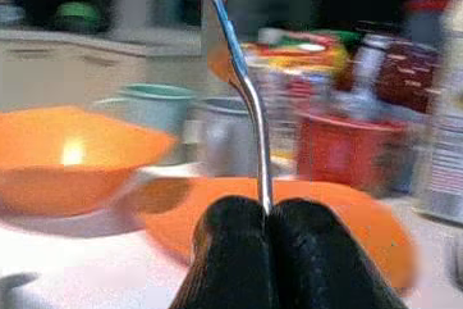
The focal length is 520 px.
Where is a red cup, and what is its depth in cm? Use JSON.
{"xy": [348, 151], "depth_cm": 50.4}
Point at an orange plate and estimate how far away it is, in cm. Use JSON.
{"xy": [169, 204], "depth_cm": 41.9}
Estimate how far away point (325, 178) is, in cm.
52.0
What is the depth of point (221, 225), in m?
0.08
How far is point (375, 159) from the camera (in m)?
0.51
